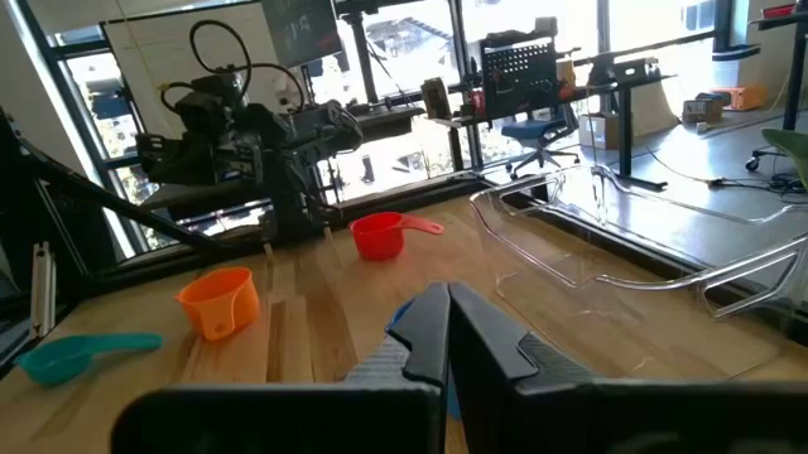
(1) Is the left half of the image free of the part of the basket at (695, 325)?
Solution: Yes.
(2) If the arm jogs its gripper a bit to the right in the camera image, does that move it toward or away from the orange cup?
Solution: Away from.
